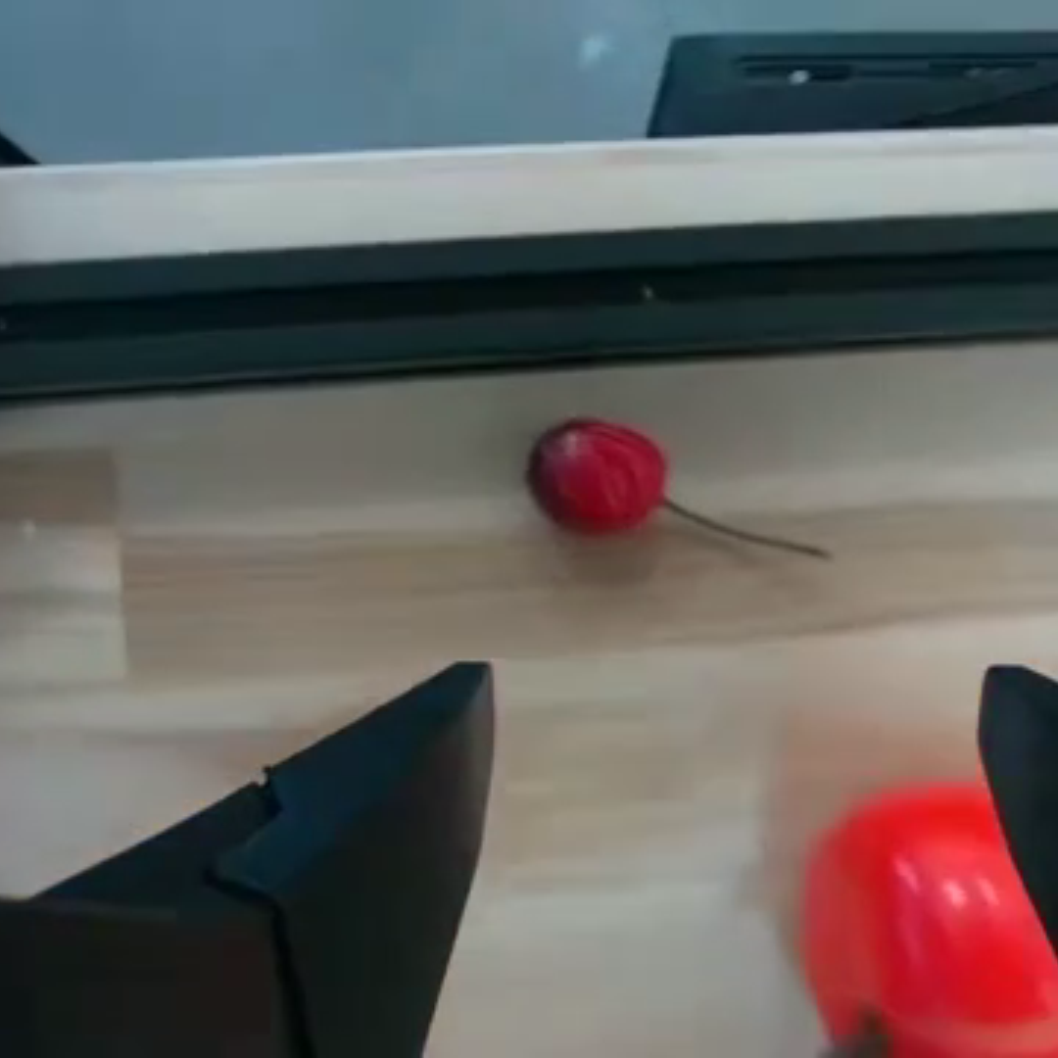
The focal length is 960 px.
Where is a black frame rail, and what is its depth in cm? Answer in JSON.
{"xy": [677, 280], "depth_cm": 16.0}
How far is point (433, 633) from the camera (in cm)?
17.4
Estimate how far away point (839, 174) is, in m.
0.174
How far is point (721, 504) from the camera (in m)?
0.178
